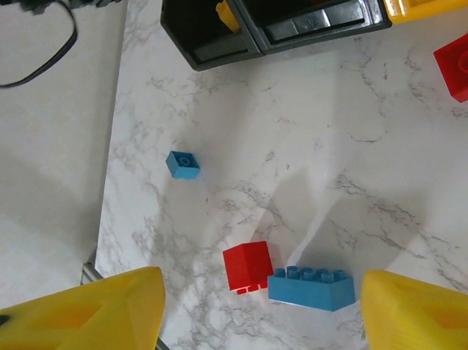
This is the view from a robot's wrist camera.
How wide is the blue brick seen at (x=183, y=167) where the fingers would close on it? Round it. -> 4 cm
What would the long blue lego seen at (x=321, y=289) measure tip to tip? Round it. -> 7 cm
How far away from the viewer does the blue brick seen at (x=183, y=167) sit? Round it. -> 39 cm
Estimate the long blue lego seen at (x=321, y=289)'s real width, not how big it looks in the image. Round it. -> 3 cm
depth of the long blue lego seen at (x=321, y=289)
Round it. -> 23 cm
